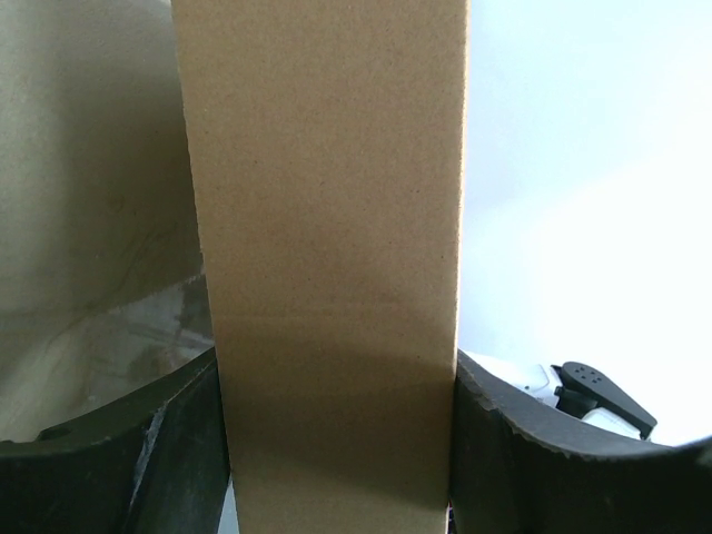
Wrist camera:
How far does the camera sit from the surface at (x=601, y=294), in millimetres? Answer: 824
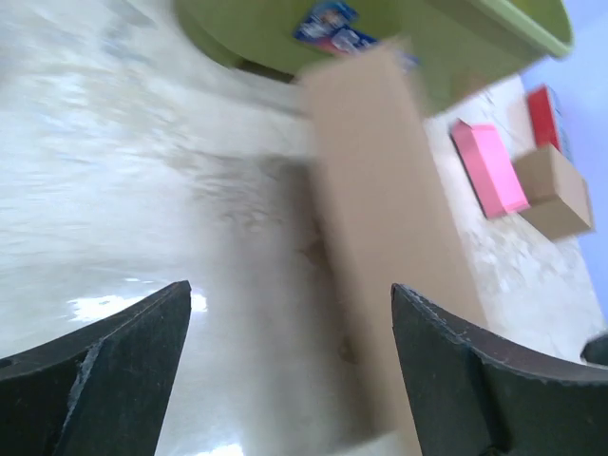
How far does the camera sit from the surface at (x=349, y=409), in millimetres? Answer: 283
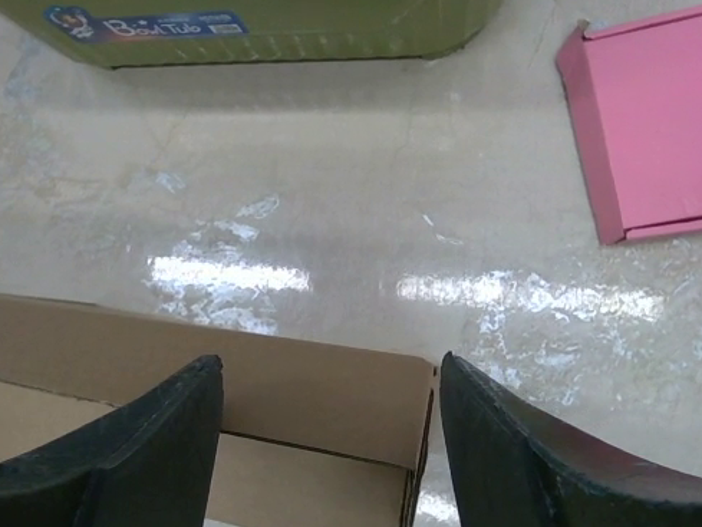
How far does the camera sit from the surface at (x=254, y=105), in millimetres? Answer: 413
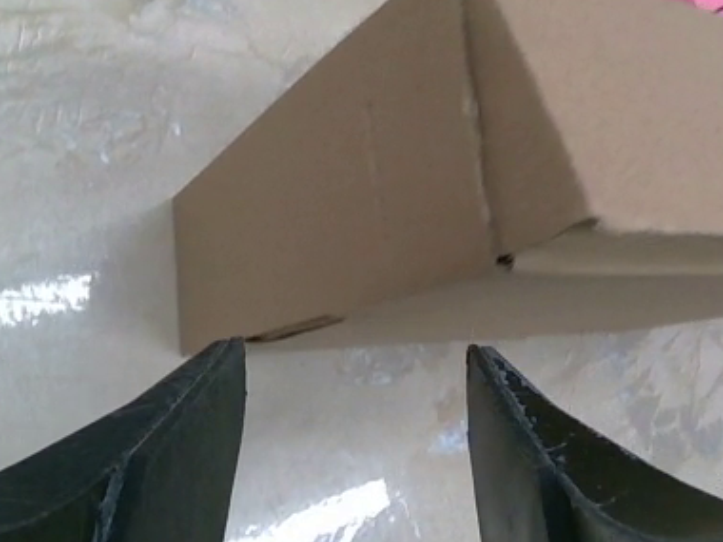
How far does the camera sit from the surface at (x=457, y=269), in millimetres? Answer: 132
